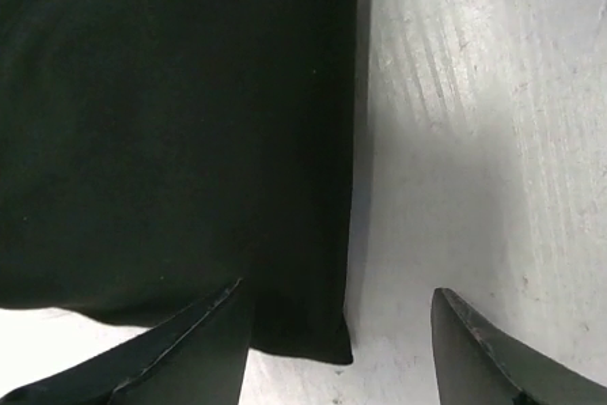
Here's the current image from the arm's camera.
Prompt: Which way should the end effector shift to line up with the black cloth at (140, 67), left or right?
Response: left

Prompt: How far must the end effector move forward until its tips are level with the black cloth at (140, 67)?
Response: 5.1 centimeters

